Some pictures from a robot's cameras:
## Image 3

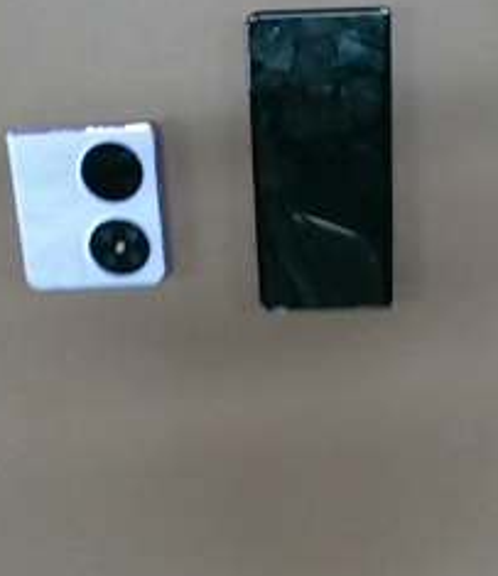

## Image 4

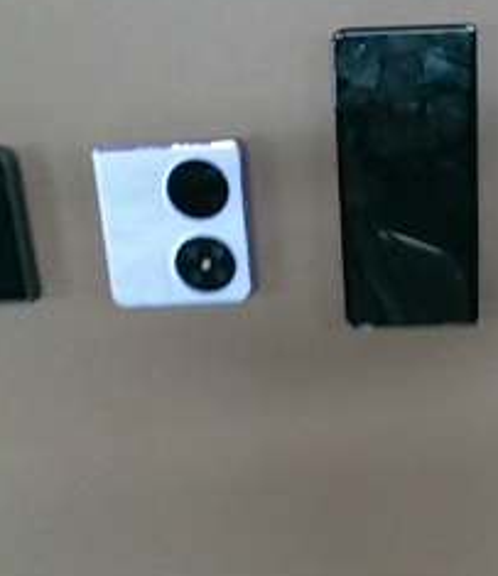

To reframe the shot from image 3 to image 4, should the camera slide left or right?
left
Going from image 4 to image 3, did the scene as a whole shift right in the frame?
no
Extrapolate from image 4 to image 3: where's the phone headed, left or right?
left
